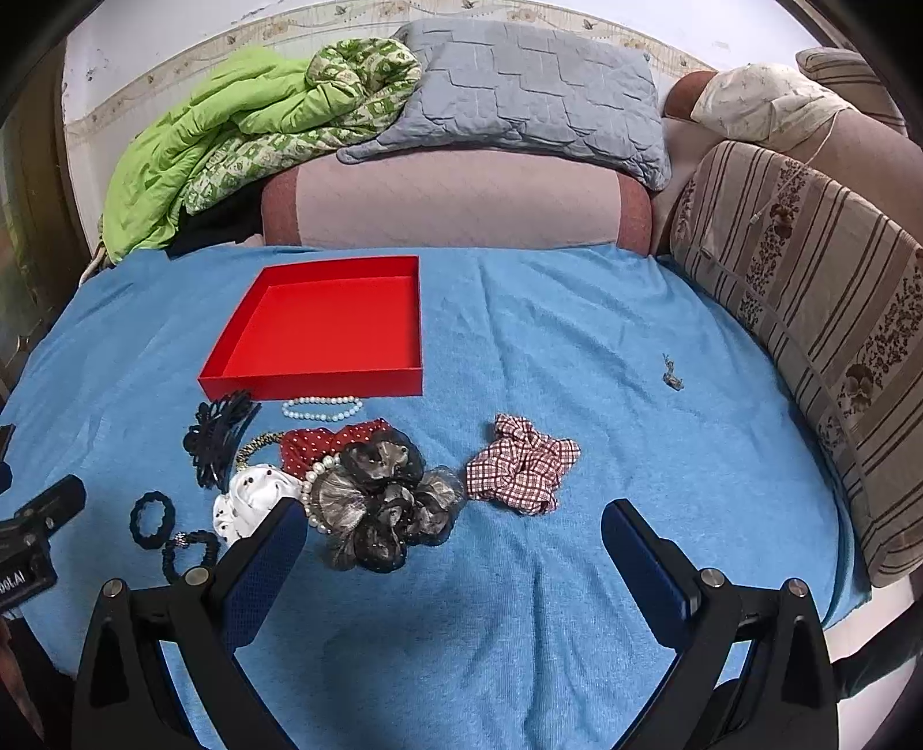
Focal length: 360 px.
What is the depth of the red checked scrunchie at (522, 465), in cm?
27.4
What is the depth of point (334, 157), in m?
0.519
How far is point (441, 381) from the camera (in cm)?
35.5
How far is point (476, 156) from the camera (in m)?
0.540
